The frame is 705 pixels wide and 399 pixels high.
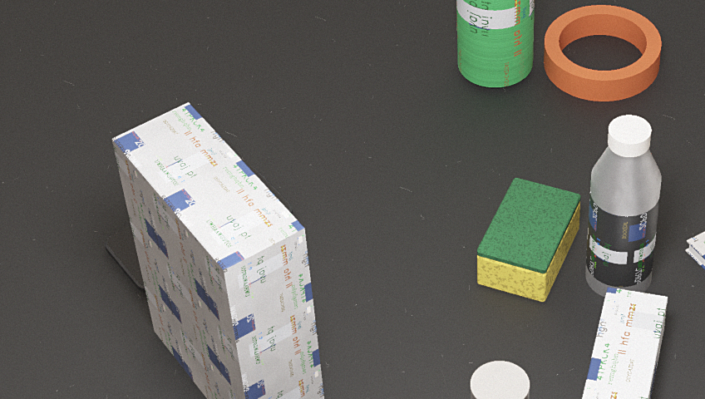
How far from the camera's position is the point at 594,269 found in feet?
4.255

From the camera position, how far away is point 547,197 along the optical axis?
1332mm

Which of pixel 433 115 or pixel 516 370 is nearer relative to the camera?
pixel 516 370

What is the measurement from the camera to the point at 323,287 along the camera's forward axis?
133.3 centimetres

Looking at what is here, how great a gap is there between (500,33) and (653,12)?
0.186 metres

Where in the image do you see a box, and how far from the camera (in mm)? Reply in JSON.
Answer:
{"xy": [219, 263], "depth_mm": 1077}

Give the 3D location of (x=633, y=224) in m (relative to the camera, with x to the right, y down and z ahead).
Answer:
(0.206, 0.018, 1.246)

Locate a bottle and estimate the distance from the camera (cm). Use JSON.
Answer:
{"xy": [623, 209], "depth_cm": 123.5}

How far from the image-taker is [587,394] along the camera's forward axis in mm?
1196

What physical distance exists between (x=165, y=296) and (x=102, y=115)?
0.304m

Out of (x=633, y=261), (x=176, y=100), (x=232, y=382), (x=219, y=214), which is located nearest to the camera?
(x=219, y=214)

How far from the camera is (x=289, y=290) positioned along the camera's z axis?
1124 millimetres

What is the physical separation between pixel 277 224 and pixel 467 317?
0.846 feet

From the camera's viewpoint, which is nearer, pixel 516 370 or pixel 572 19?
pixel 516 370

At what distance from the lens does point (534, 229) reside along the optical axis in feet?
4.295

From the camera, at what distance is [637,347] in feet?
4.014

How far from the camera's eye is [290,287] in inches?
44.20

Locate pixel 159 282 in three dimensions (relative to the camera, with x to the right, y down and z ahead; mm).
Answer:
(-140, 60, 1229)

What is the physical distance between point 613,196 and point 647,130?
55mm
